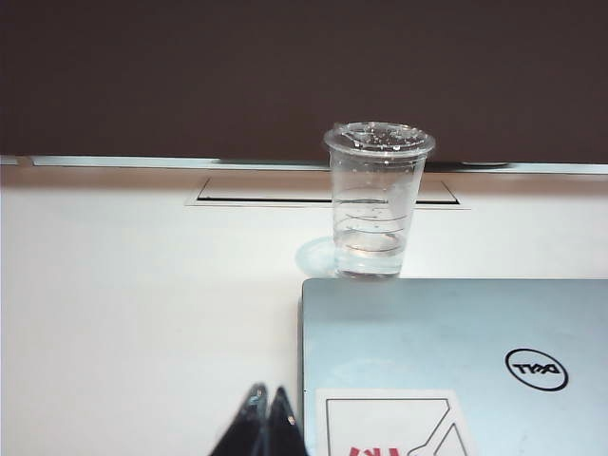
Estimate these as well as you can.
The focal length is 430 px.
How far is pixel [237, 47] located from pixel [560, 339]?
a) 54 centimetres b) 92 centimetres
a
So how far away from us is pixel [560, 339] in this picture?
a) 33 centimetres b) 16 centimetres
a
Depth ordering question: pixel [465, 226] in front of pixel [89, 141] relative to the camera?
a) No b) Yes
b
